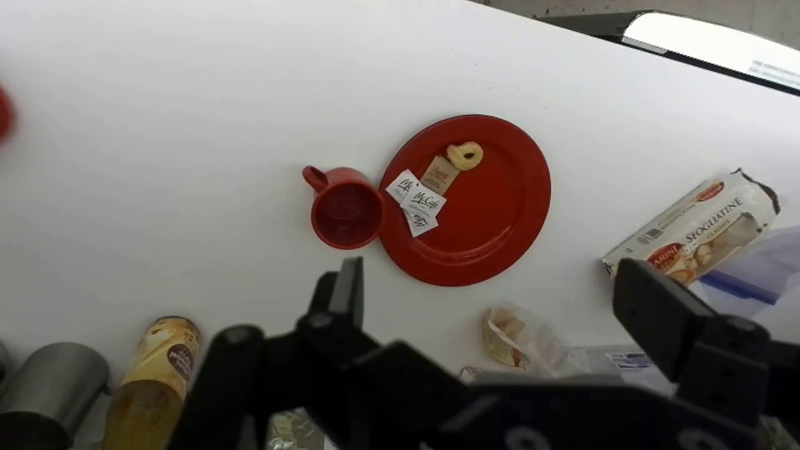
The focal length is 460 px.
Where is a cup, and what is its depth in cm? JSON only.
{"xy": [347, 215], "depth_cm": 60.5}
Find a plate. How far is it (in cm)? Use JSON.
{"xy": [500, 212], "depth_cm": 67.0}
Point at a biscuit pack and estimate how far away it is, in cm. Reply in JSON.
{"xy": [693, 229], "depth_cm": 66.7}
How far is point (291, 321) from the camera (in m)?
0.678
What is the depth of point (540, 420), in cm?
8.2
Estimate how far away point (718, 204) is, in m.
0.666
